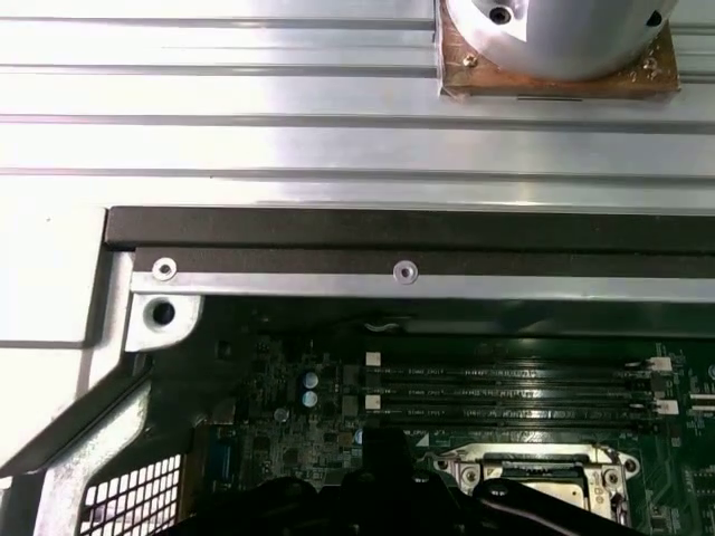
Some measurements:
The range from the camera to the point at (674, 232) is 9.1 cm.
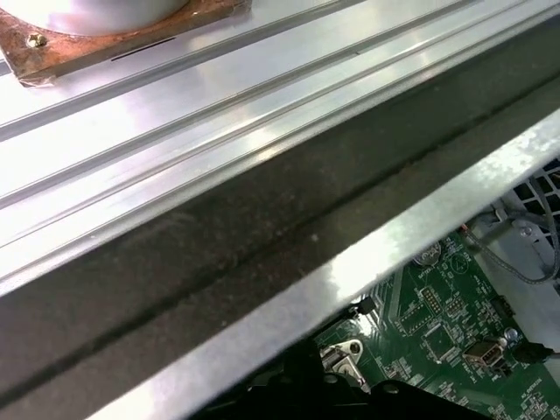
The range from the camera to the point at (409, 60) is 26.0 cm.
